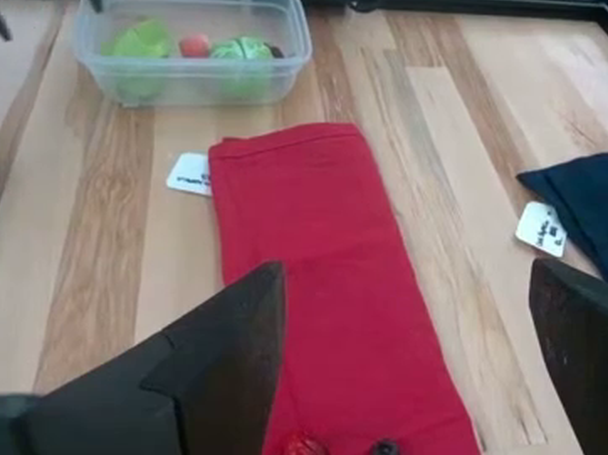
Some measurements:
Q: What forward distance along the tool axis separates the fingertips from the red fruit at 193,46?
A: ~35.6 centimeters
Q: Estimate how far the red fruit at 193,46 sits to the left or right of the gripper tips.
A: 14.4 centimeters left
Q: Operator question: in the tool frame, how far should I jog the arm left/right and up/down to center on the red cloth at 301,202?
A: 4.9 centimeters left, then 8.5 centimeters down
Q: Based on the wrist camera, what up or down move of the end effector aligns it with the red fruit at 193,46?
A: 0.7 centimeters up
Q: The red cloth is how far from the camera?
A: ~37.1 centimeters
